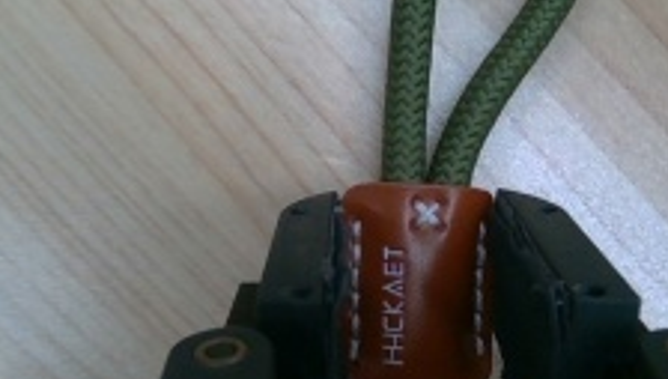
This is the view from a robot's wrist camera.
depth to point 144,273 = 4.6 in
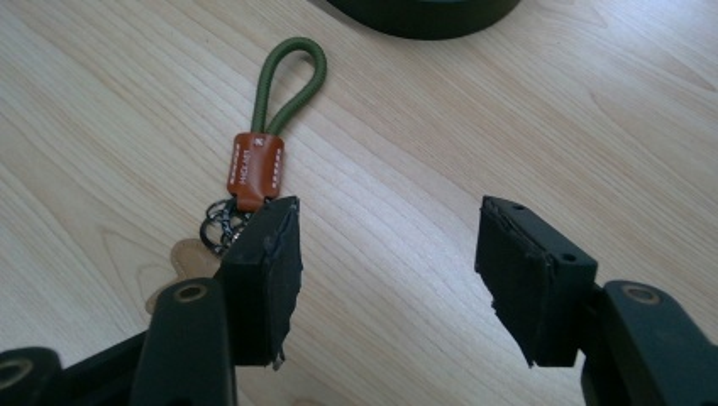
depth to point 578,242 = 7.5 in
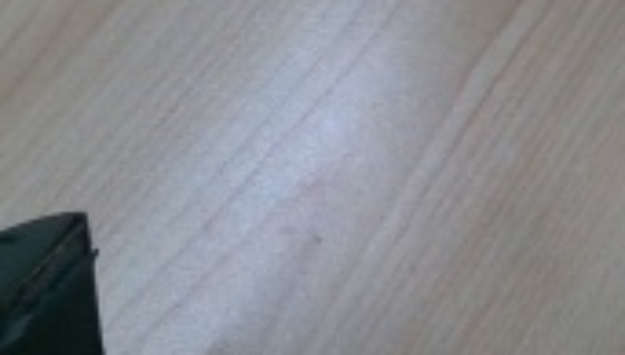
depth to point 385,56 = 6.1 in
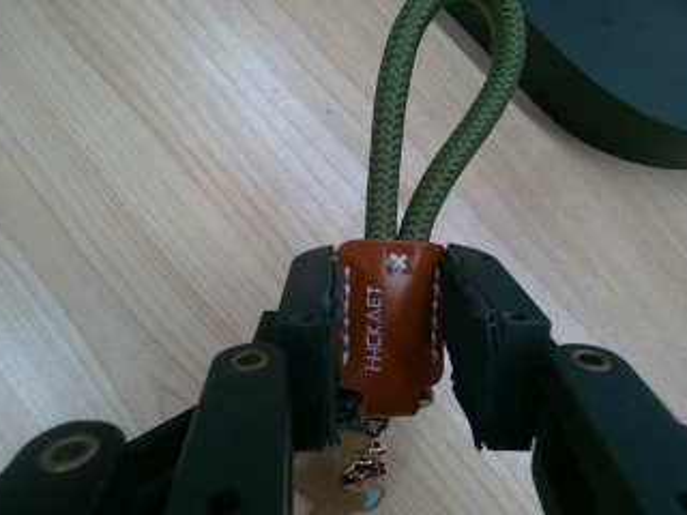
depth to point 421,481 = 6.4 in
